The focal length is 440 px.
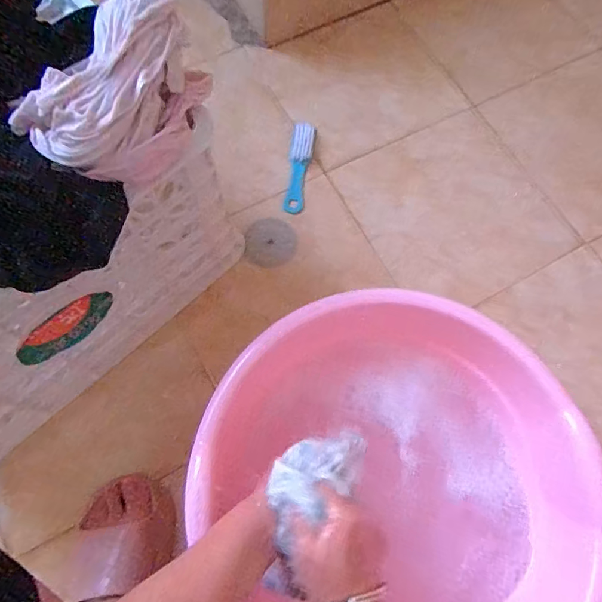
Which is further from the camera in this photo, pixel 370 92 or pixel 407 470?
pixel 370 92

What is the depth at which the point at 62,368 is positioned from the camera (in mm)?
528

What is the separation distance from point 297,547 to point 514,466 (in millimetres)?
290

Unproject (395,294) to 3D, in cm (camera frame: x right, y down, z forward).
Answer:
(10.5, -0.7, 49.0)

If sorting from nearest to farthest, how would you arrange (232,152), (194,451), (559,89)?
(194,451)
(232,152)
(559,89)

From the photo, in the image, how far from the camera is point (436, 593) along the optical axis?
46.3 centimetres

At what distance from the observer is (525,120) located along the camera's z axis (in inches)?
29.94

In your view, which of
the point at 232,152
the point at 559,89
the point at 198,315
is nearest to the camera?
the point at 198,315

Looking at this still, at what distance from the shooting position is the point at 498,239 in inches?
26.64

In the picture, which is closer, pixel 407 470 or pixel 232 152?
pixel 407 470

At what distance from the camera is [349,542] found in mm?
347

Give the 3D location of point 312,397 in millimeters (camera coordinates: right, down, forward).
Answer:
(14, 113, 513)

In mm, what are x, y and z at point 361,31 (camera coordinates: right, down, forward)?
(108, -483, 788)

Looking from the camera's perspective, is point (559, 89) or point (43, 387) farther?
point (559, 89)

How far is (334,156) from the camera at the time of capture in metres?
0.714

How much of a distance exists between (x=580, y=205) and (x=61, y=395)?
0.814 meters

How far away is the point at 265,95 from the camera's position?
74.5 centimetres

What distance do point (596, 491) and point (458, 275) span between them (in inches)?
12.85

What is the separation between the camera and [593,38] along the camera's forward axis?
831mm

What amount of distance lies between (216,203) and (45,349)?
0.818 ft

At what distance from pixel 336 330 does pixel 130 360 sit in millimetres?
292

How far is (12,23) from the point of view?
420 mm

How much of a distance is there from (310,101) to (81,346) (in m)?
0.532
